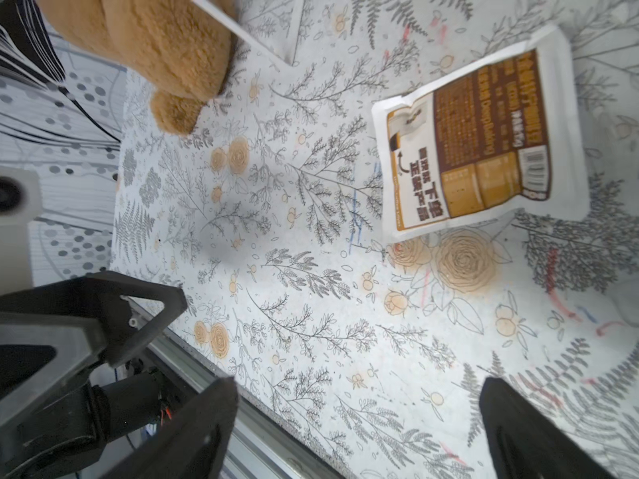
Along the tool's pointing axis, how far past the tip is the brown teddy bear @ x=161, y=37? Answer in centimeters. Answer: 22.9
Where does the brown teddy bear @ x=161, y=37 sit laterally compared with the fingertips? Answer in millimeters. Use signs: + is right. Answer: -181
